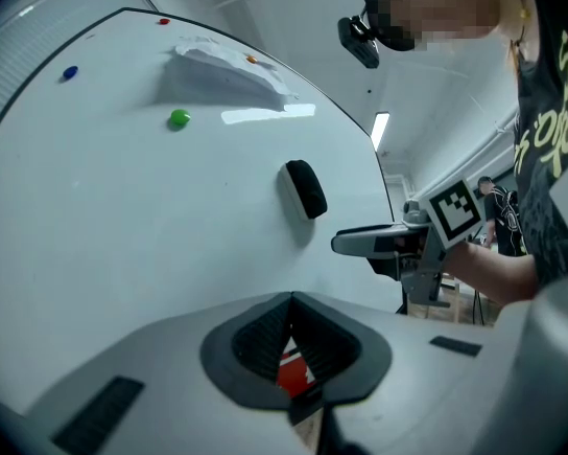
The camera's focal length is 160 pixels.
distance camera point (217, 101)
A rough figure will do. 214 millimetres, roughly.
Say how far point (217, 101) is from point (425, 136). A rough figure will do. Estimated: 4048 millimetres.
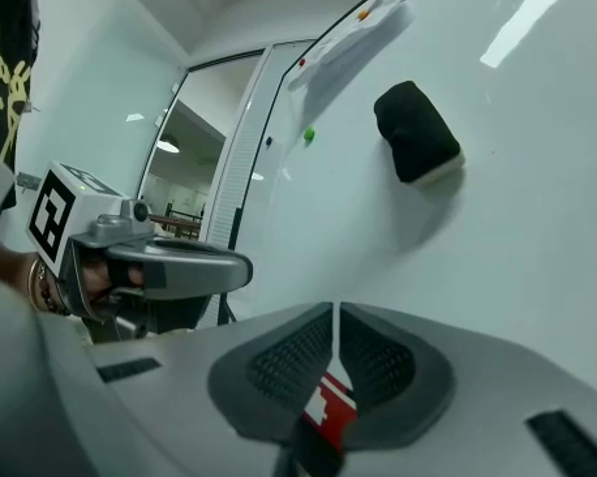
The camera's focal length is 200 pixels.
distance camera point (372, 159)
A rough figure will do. 200 millimetres, roughly.
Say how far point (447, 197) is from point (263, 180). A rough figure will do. Estimated: 480 millimetres.
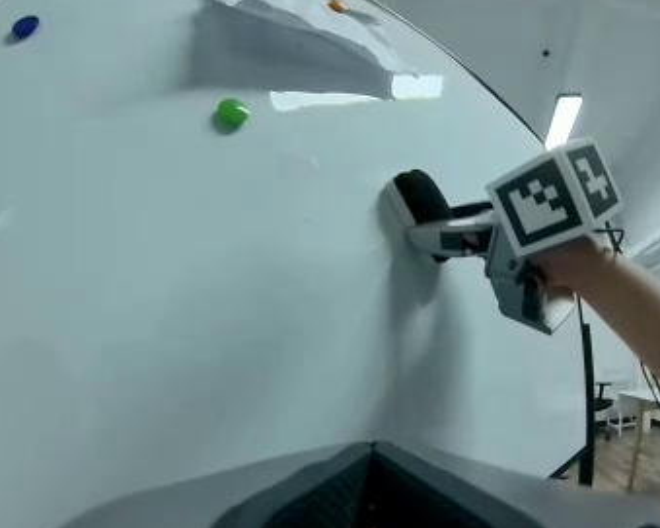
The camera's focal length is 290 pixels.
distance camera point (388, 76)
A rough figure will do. 398 millimetres, roughly.
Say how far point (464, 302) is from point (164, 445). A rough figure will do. Estimated: 338 millimetres.
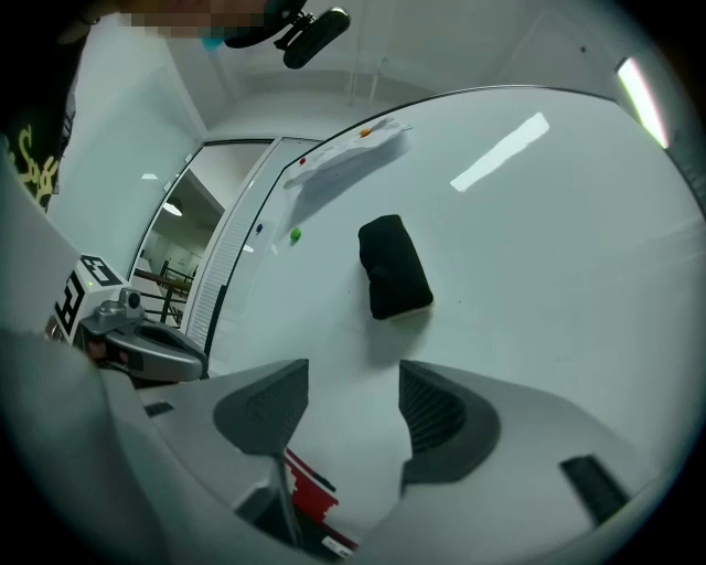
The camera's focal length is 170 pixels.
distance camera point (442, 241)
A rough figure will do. 150 millimetres, roughly.
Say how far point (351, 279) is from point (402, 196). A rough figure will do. Estimated: 131 millimetres.
